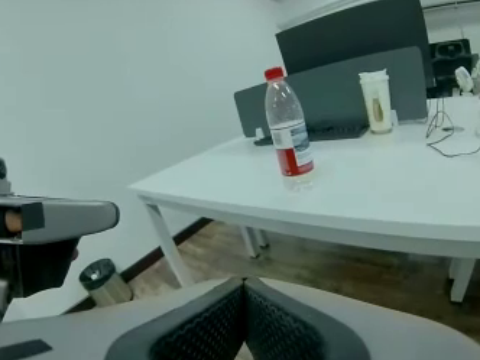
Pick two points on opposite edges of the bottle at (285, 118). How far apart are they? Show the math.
Actual span ≈ 20.9 cm
Edges: (271, 68), (303, 182)
Apparent span = √((303 - 271)² + (182 - 68)²) = 118 px
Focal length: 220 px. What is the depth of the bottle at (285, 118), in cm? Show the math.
Depth = focal length × actual span / apparent span = 220 × 20.9 / 118 = 39.0 cm
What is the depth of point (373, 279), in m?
0.953
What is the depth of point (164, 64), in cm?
165.1
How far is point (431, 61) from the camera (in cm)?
63.6
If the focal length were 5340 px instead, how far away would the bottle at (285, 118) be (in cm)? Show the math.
Depth = focal length × actual span / apparent span = 5340 × 20.9 / 118 = 945.8 cm
